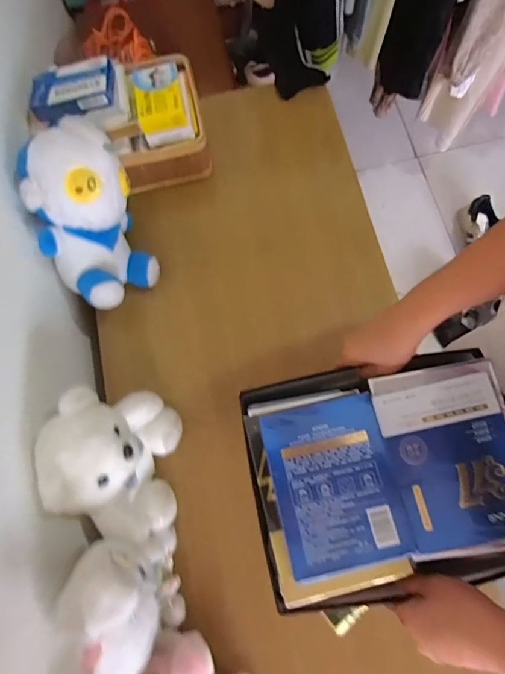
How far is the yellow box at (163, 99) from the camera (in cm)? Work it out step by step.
Opposite edges: (153, 64), (170, 144)
Real span ≈ 13.6 cm
Span in pixels = sqrt((170 - 153)^2 + (144 - 64)^2) = 82 px
Focal length ≈ 400 px
Depth = focal length * real span / span in pixels = 400 * 13.6 / 82 = 66.3 cm
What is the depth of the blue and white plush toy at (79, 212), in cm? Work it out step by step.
Opposite edges: (50, 126), (118, 306)
Real span ≈ 29.1 cm
Span in pixels = sqrt((118 - 50)^2 + (306 - 126)^2) = 192 px
Depth = focal length * real span / span in pixels = 400 * 29.1 / 192 = 60.6 cm
